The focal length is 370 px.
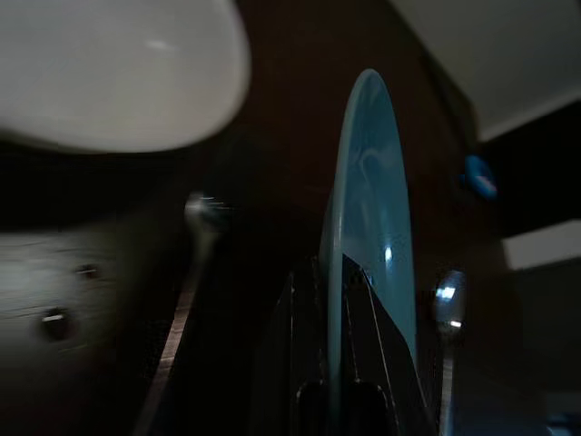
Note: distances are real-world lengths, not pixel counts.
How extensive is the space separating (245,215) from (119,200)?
0.065 metres

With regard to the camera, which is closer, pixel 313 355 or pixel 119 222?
pixel 313 355

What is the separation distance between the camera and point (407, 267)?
22.4 centimetres

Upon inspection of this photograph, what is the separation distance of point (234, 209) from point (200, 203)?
21 millimetres

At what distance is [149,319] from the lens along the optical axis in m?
0.140

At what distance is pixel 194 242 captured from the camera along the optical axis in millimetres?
164

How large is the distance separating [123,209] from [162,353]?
5.9 centimetres

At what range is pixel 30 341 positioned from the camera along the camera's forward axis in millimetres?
113

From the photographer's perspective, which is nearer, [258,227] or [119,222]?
[119,222]

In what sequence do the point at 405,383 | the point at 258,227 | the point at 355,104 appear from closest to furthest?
the point at 405,383 → the point at 355,104 → the point at 258,227

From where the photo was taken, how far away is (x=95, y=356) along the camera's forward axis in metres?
0.125

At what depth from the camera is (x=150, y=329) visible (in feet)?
0.455

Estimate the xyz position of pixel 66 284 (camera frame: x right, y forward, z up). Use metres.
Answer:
(-0.079, 0.125, -0.024)

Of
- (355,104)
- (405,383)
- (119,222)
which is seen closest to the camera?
(405,383)

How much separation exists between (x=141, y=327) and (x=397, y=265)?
14.6 cm

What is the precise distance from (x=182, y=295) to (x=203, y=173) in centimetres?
6.2

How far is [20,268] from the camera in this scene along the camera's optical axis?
11.7cm

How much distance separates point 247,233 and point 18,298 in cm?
10.0

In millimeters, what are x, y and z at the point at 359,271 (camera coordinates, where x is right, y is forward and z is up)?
(16, 91, -14)

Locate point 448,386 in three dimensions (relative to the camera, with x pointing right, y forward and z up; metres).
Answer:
(0.127, 0.297, -0.140)

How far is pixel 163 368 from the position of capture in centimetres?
13.7

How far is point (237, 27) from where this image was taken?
185mm

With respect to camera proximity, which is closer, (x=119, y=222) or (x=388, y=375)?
(x=388, y=375)
